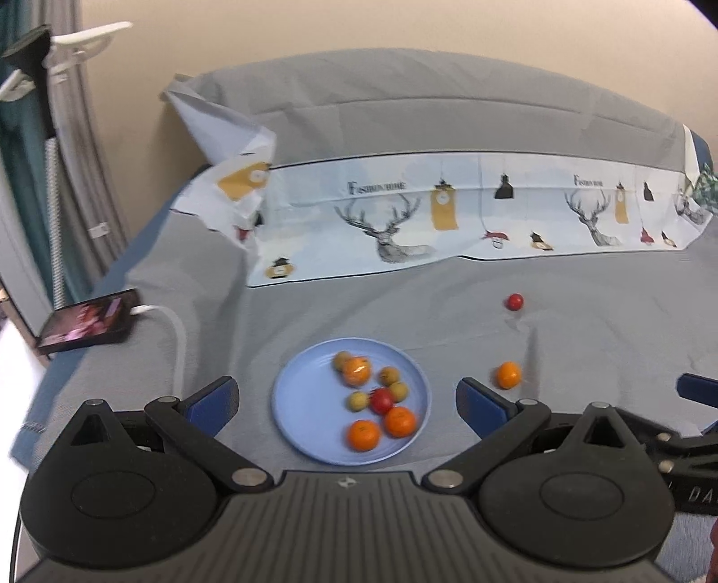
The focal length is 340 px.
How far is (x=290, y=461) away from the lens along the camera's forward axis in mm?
346

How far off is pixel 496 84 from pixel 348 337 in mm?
661

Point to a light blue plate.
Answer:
[305,408]

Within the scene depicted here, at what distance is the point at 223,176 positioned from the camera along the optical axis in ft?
1.891

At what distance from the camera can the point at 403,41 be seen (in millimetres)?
636

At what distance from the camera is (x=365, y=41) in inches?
25.01

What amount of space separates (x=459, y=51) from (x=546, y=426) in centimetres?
90.7

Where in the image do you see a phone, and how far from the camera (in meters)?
[87, 321], 0.288 meters

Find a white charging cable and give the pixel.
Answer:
[179,331]

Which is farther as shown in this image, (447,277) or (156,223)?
(447,277)

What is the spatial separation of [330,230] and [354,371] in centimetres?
39.8

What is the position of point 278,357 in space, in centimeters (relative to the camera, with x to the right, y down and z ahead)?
(-10.6, 8.6, 47.6)

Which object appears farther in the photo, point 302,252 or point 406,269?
point 302,252

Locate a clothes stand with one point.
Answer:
(42,82)

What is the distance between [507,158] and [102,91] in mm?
1114

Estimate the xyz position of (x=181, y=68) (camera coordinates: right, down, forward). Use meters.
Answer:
(-0.438, -0.597, 0.630)

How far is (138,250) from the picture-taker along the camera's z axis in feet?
1.402

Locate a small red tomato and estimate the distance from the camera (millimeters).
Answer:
(514, 301), 534 millimeters

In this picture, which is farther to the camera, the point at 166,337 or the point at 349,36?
the point at 349,36

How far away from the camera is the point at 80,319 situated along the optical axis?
29.1cm

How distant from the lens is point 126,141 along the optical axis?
0.724 metres

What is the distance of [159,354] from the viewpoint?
0.302 meters

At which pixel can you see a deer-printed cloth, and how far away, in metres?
[449,224], 0.743 metres
